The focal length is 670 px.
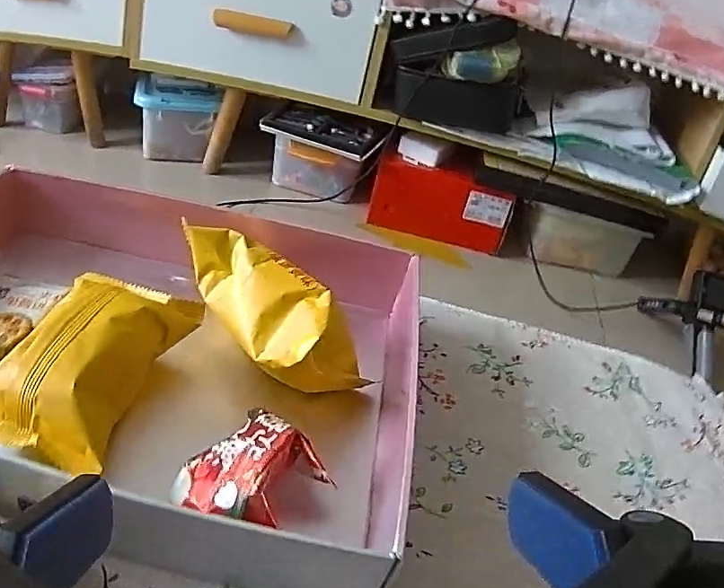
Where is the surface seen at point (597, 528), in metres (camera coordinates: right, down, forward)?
(0.038, 0.036, 0.096)

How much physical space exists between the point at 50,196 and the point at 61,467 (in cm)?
19.7

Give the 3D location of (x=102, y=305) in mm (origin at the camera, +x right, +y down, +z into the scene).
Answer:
(-116, 5, 285)

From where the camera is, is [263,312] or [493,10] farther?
[493,10]

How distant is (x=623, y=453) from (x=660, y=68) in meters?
0.754

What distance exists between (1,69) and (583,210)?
1.065m

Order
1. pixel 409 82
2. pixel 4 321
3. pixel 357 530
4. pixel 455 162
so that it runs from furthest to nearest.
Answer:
pixel 455 162
pixel 409 82
pixel 4 321
pixel 357 530

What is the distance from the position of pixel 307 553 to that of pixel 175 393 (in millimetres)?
124

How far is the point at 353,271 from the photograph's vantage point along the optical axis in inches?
15.04

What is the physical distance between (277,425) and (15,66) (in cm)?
113.2

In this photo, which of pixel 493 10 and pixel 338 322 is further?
pixel 493 10

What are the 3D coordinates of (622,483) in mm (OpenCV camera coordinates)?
(142, 100, 332)

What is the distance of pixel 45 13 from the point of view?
3.170 feet

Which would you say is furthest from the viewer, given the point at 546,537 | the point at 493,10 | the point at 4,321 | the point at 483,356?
the point at 493,10

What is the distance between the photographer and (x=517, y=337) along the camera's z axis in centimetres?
41.6

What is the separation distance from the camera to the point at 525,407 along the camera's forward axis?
36.4 cm

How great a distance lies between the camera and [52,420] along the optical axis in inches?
9.42

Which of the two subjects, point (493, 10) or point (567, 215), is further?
point (567, 215)

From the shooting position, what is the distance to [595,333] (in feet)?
3.317

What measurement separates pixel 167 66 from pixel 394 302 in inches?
31.24

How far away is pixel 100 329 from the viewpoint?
10.70 inches

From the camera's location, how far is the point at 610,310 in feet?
3.510

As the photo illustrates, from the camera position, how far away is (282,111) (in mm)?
1071
